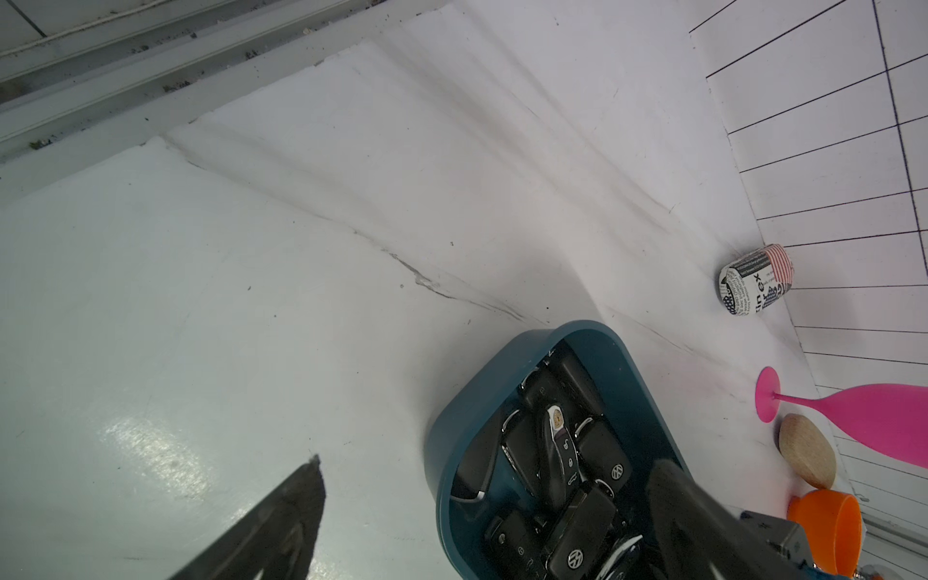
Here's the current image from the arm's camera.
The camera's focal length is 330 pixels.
Question: Give the straight-line distance between the car key located at (x=604, y=457) and the tool tip. [mm] A rough figure will do.
Answer: Something like 211 millimeters.

Question: Is the chrome-tipped fob located at (x=558, y=470) less than 92 millimeters away from the gripper tips or not?
Answer: no

